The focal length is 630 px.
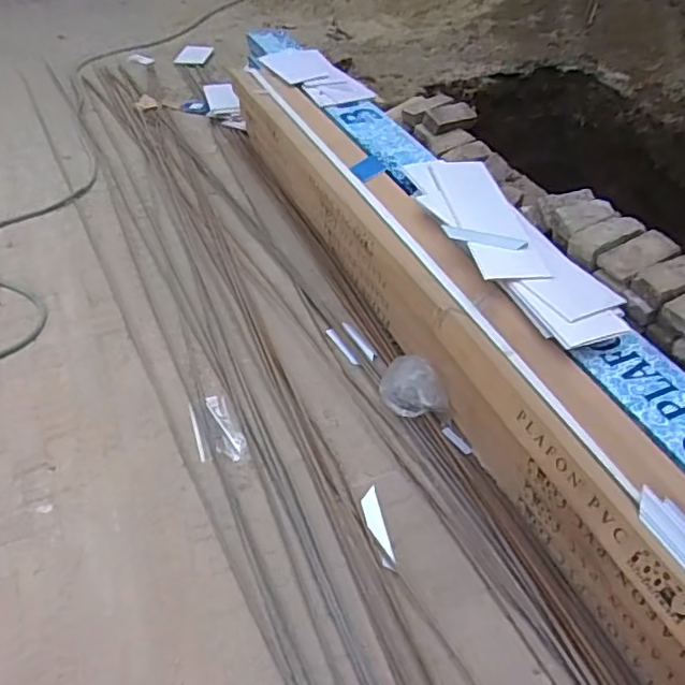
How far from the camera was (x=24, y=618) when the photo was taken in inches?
60.26

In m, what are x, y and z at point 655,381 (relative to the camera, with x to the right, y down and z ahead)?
(0.791, 0.099, 1.580)

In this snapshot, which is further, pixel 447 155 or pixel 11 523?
pixel 447 155

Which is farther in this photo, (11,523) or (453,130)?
(453,130)

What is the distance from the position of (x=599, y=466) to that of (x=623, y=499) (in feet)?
0.308

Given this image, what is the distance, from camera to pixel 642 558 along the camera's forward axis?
4.132 ft

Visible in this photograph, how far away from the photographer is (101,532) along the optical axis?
1.669m

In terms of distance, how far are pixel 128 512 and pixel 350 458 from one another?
62.9 cm

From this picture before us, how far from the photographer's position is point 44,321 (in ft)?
7.446

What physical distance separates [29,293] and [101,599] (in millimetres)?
1316

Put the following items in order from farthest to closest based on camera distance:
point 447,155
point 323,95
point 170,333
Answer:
point 323,95, point 447,155, point 170,333

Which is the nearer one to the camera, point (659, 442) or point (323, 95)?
point (659, 442)

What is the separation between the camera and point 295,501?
5.639 ft

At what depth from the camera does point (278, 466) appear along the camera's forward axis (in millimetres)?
1800

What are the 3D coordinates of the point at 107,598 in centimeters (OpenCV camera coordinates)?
(-57.2, 62.4, 152.4)

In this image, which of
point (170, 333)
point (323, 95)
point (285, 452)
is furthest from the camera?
point (323, 95)

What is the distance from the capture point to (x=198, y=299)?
2292 mm

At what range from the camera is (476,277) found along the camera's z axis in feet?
6.088

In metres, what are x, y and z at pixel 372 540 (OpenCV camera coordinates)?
(0.077, 0.516, 1.627)

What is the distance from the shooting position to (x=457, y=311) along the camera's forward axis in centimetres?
171.9

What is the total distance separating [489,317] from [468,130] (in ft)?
3.358

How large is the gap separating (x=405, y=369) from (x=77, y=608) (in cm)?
108.8

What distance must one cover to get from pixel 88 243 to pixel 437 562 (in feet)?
6.115
